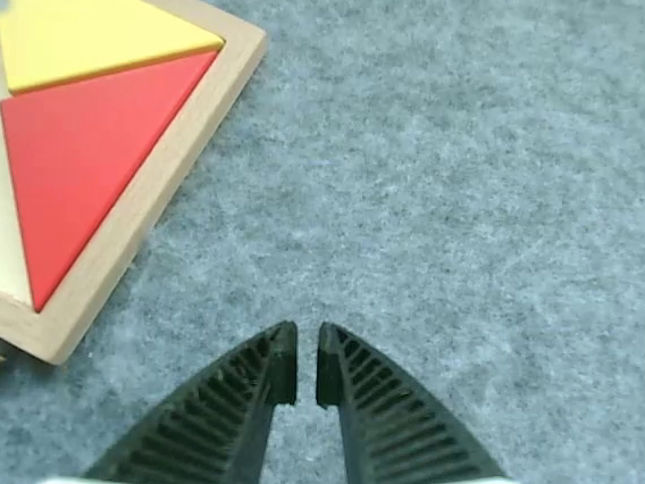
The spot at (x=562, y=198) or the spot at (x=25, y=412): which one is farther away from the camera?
spot at (x=562, y=198)
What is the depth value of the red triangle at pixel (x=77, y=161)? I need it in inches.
6.0
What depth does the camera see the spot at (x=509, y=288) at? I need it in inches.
6.2
